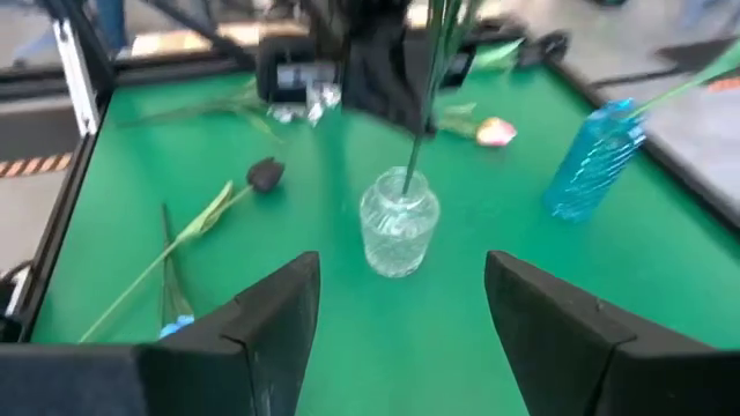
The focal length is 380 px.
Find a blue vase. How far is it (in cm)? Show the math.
Position in the image: (609, 138)
Opposite edges: (555, 215), (633, 103)
Apparent span = √((633 − 555)² + (215 − 103)²) = 136 px
Real span ≈ 13.8 cm
Distance = focal length × real span / apparent span = 380 × 13.8 / 136 = 38.6 cm
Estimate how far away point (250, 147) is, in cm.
50.9
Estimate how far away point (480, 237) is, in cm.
41.3
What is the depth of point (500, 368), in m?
0.323
